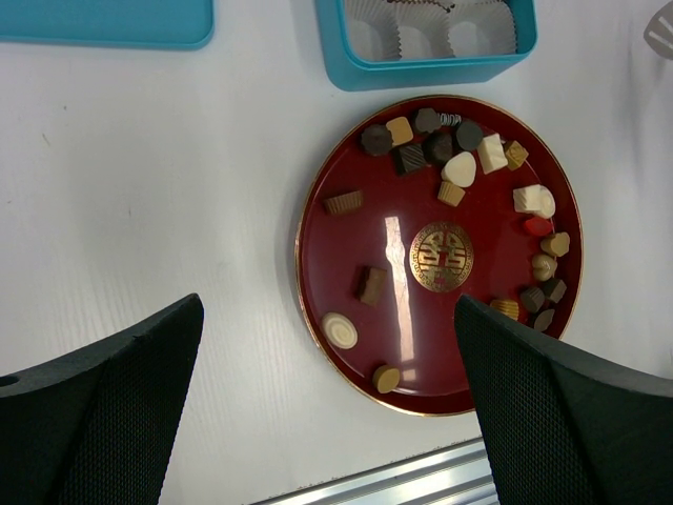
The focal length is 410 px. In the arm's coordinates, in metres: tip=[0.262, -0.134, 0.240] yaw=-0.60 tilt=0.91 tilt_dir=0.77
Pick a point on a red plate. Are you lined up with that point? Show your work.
Red plate: at (405, 331)
Spot straight below the gripper: (266, 277)
Gap right in the image ≈ 0.132 m
Gap up in the image ≈ -0.055 m
Image right, in the arm's axes = (cos(yaw), sin(yaw)) = (cos(-0.60), sin(-0.60)) = (0.825, -0.565)
Image up, in the arm's axes = (-sin(yaw), cos(yaw)) = (0.565, 0.825)
Move = gap right × image right + gap up × image up = 0.132 × (0.825, -0.565) + (-0.055) × (0.565, 0.825) = (0.078, -0.120) m
New position = tip + move = (0.262, -0.134) + (0.078, -0.120) = (0.340, -0.254) m
Distance to move = √(0.078² + (-0.120)²) = 0.143 m
Lined up (within 0.02 m)? 0.143 ≥ 0.02, so no
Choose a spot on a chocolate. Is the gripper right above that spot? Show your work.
Chocolate: at (376, 137)
Spot straight below the gripper: (266, 277)
Gap right in the image ≈ 0.094 m
Gap up in the image ≈ 0.123 m
Image right, in the arm's axes = (cos(yaw), sin(yaw)) = (cos(-0.60), sin(-0.60)) = (0.825, -0.565)
Image up, in the arm's axes = (-sin(yaw), cos(yaw)) = (0.565, 0.825)
Move = gap right × image right + gap up × image up = 0.094 × (0.825, -0.565) + 0.123 × (0.565, 0.825) = (0.147, 0.048) m
New position = tip + move = (0.262, -0.134) + (0.147, 0.048) = (0.409, -0.086) m
Distance to move = √(0.147² + 0.048²) = 0.155 m
Lined up (within 0.02 m)? 0.155 ≥ 0.02, so no
